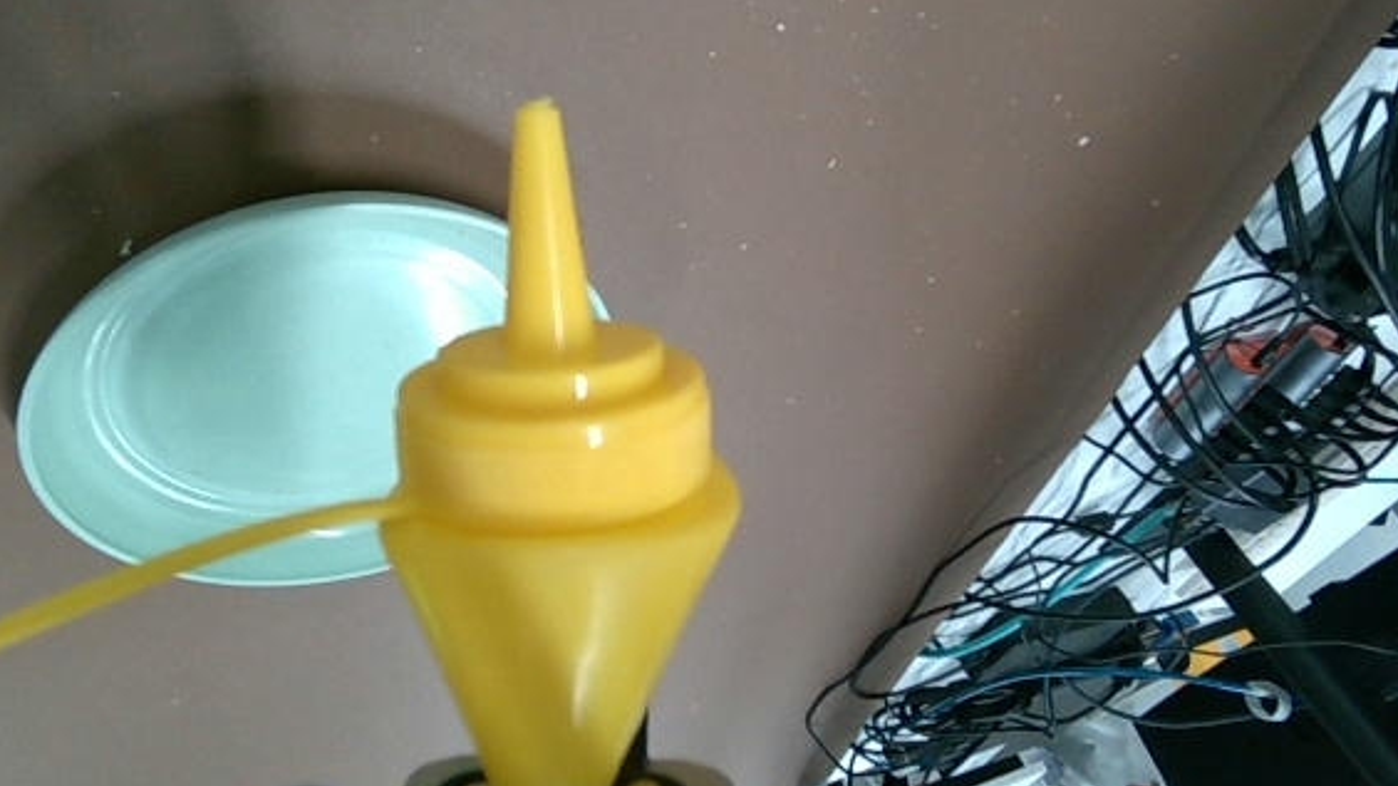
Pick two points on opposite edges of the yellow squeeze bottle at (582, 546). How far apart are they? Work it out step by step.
Physical size ≈ 3.9 cm
Opposite edges: (399, 478), (701, 591)
Size in pixels = sqrt((701 - 399)^2 + (591 - 478)^2) = 322 px
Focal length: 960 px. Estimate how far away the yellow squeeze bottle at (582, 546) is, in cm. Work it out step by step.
Distance from the camera = focal length * physical size / size in pixels = 960 * 3.9 / 322 = 11.6 cm
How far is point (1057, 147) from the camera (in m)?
0.416
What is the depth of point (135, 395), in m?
0.319
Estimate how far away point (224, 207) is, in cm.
28.6
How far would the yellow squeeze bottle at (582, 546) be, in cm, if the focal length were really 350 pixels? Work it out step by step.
Distance from the camera = focal length * physical size / size in pixels = 350 * 3.9 / 322 = 4.2 cm
